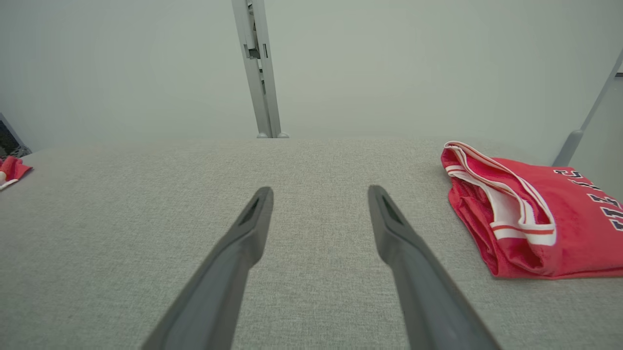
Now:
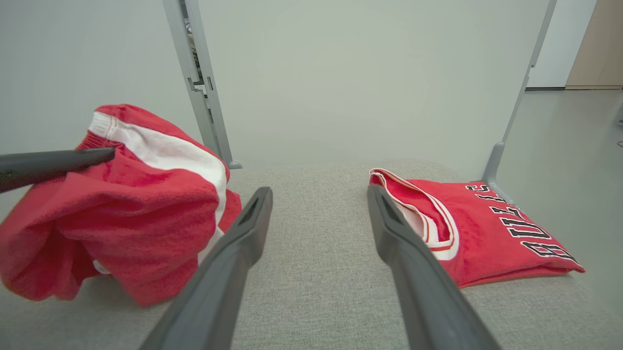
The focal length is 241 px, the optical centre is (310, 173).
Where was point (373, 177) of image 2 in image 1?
[446, 151]
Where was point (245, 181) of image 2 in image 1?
[301, 149]
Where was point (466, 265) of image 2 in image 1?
[563, 255]
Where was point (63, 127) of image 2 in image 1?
[127, 91]
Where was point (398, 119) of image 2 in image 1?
[462, 97]
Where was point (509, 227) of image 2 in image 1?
[612, 219]
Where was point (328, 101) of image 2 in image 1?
[386, 73]
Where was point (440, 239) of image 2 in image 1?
[538, 222]
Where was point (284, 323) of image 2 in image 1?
[355, 291]
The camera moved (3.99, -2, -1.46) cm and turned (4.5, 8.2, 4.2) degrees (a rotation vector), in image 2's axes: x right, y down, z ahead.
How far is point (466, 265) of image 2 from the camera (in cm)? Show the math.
In image 1: (563, 255)
Lens distortion: too large to triangulate
Depth by eye: about 23.8 cm
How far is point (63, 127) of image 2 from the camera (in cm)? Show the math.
In image 1: (127, 91)
Lens distortion: too large to triangulate
Depth by eye: about 69.2 cm
